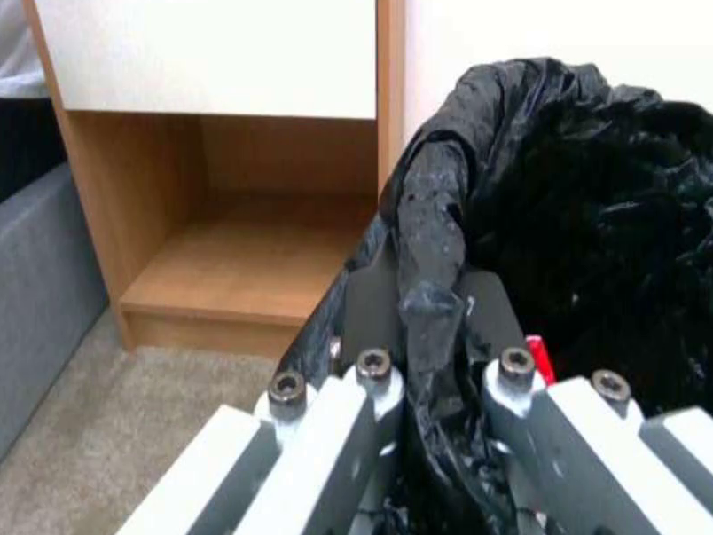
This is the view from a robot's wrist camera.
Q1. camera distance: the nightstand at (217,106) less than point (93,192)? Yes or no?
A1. yes

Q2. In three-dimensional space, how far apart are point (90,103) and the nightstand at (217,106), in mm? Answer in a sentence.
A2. A straight line from point (90,103) to the nightstand at (217,106) would be 155 mm long.

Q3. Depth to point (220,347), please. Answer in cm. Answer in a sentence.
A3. The estimated depth of point (220,347) from the camera is 63.6 cm.

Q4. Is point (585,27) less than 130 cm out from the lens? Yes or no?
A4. yes

